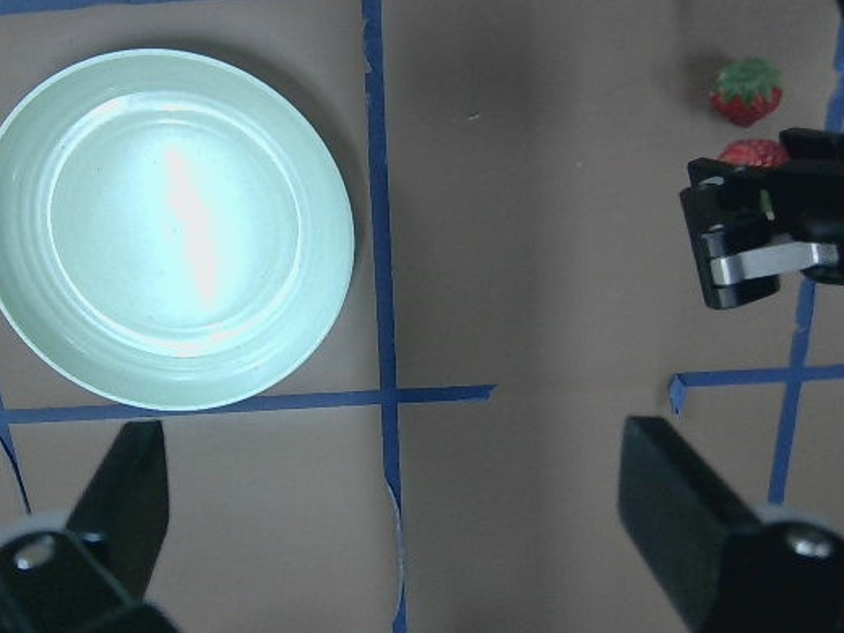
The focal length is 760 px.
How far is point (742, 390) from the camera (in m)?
0.45
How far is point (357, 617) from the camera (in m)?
0.51
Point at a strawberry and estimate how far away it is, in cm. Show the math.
Pixel: (749, 93)
Edges: (732, 122), (762, 61)
Span in pixels = √((762 - 732)² + (122 - 61)²) = 68 px
Real span ≈ 3.1 cm
Depth = focal length × real span / span in pixels = 760 × 3.1 / 68 = 34.6 cm
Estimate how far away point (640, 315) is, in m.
0.43
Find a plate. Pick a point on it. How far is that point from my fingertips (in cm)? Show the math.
Where the fingertips would meet: at (392, 436), depth ≈ 15.9 cm
Plate: at (164, 221), depth ≈ 41.1 cm
Ahead = object depth - fingertip depth = 41.1 - 15.9 = 25.2 cm
Right of the fingertips ≈ -10.5 cm
Down from the fingertips ≈ -5.5 cm
Distance = √(ahead² + right² + down²) = √(25.2² + (-10.5)² + (-5.5)²) = 27.8 cm
